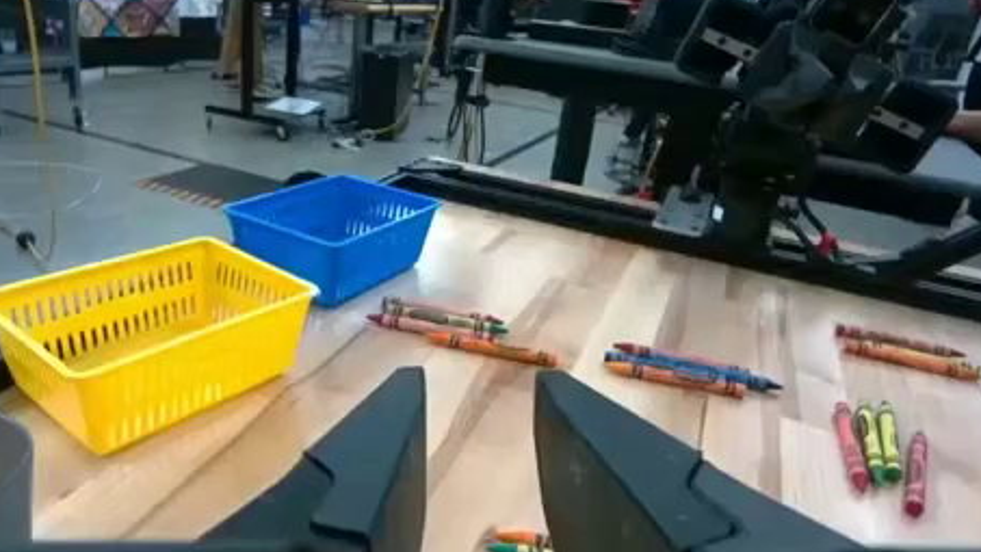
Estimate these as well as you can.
I need to move sideways to line up with the red crayon at pixel [854, 462], and the move is 24 centimeters to the right.
The yellow bin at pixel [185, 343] is located 27 centimeters from the end effector's fingertips.
The horizontal offset in the image from the tool tip to the yellow-green crayon at pixel [882, 412] is 29 centimeters to the right.
Distance from the claw tips to the orange crayon at pixel [449, 338] is estimated at 38 centimeters.
In the gripper frame, the yellow-green crayon at pixel [882, 412]'s up/down displacement from the approach line is 18 centimeters down.
Counting only the direction the gripper points, the yellow-green crayon at pixel [882, 412] is ahead of the jaw tips by 30 centimeters.
In the gripper's forward direction, the gap from the tips to the red crayon at pixel [854, 462] measures 24 centimeters.
